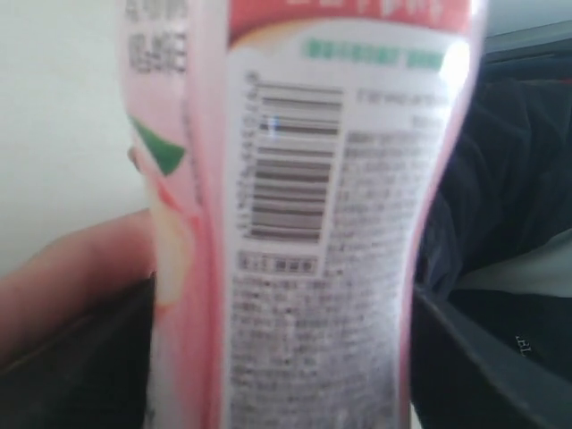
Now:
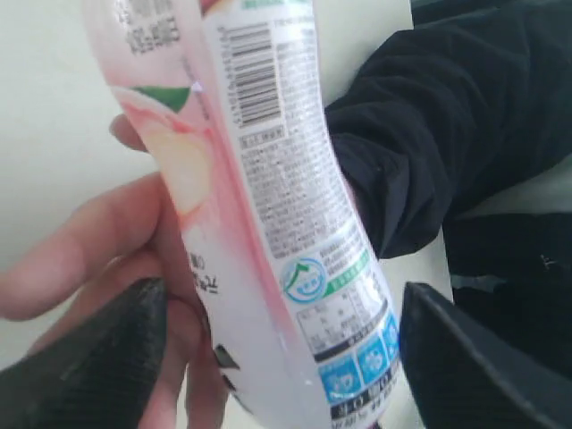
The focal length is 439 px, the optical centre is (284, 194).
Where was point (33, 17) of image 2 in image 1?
[39, 15]
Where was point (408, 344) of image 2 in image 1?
on the gripper
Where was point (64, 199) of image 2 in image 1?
[35, 228]
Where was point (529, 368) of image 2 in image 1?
on the gripper
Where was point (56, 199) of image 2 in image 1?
[25, 227]
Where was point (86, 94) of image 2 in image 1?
[83, 110]
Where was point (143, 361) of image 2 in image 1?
on the gripper
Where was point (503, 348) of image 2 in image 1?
on the gripper
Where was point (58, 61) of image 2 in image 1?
[58, 68]
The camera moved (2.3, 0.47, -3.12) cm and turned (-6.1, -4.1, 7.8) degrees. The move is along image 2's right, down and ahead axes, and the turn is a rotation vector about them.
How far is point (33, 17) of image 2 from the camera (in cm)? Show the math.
In image 1: (39, 15)
Lens distortion: small
Corrected for the turn = (39, 15) rotated by (6.1, 4.1, -7.8) degrees = (44, 0)
Shift in y = 0 - 17 = -17 px
Pixels from centre = 0 - 194 = -194 px
Depth = (focal length * move down - pixels from centre * move ahead) / shift = (439 * 0.47 - (-194) * (-3.12)) / (-17) = (206.33 - 605.28) / (-17) = -398.95 / (-17) = 23.5 cm
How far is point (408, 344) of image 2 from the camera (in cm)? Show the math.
In image 1: it moves with the camera, so can't triangulate
Depth: about 11.4 cm
